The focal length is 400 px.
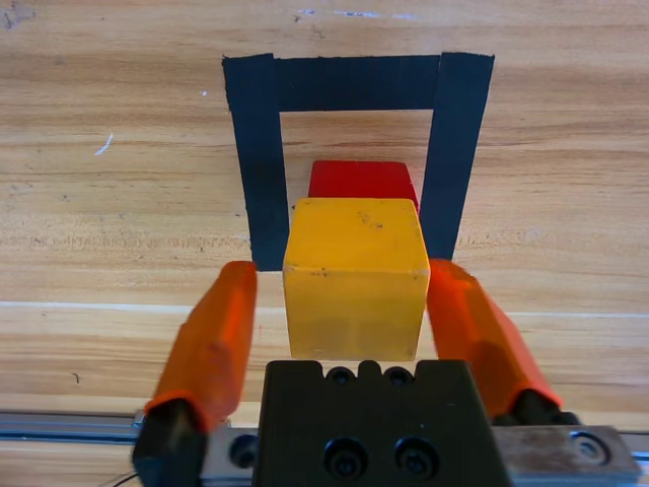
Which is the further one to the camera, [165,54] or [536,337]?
[536,337]

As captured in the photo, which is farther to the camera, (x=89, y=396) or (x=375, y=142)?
(x=89, y=396)

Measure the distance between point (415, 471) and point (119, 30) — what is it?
172mm

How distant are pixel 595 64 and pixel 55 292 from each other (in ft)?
0.939

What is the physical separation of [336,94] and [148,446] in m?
0.134

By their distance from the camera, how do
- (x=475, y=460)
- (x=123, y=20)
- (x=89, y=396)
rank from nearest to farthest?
(x=475, y=460)
(x=123, y=20)
(x=89, y=396)

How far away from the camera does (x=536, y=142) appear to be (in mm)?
164

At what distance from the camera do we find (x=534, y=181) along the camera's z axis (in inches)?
6.88

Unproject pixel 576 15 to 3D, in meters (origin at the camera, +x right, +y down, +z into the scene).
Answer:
(0.089, -0.083, 0.138)

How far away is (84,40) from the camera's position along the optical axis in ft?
0.493

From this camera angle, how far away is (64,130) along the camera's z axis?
17.2cm

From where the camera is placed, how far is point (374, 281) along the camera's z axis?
116mm

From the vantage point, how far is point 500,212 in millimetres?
185

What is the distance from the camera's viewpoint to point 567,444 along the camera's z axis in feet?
0.248

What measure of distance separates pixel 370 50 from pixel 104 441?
31.9 centimetres

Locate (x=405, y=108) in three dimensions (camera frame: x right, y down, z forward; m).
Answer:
(0.032, -0.058, 0.159)

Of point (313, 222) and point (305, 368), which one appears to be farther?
point (313, 222)

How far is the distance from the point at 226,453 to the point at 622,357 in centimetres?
25.6

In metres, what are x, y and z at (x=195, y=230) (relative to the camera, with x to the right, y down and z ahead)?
(-0.065, -0.011, 0.199)

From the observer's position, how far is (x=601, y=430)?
0.078 metres

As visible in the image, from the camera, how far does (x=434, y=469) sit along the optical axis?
0.066 metres

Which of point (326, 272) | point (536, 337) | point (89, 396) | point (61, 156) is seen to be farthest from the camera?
point (89, 396)

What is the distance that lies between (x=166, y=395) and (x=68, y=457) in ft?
1.130
